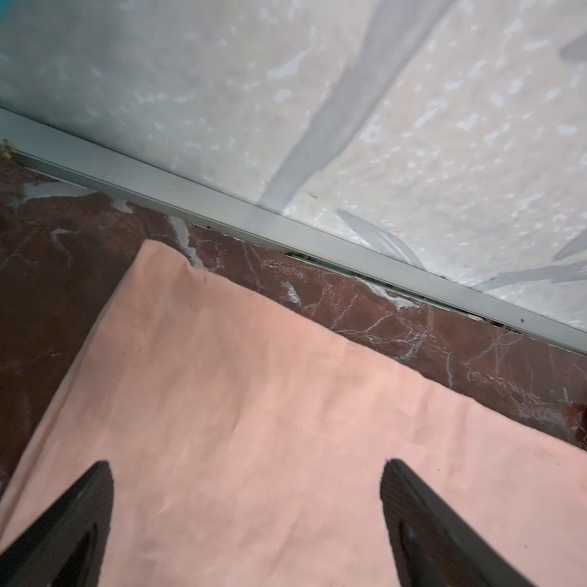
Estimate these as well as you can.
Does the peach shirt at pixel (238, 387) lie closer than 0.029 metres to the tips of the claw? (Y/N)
N

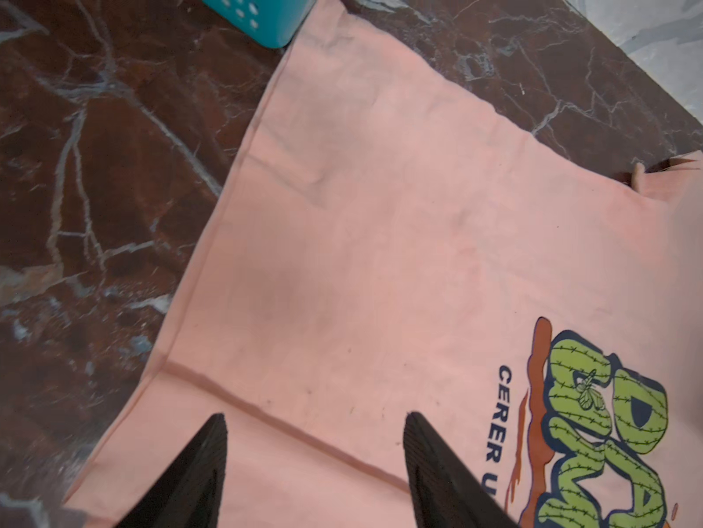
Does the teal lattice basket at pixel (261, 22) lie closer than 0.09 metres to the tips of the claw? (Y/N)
N

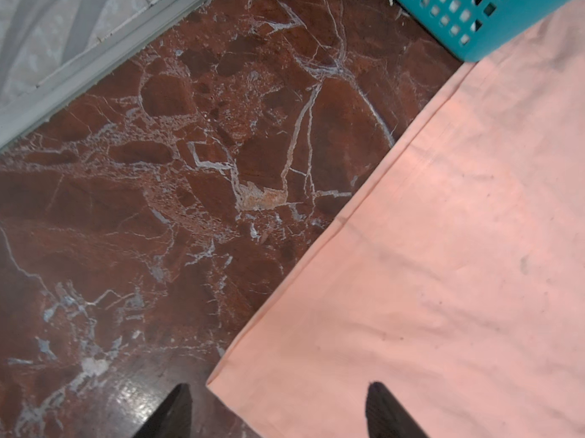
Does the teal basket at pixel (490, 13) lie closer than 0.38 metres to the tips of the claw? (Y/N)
Y

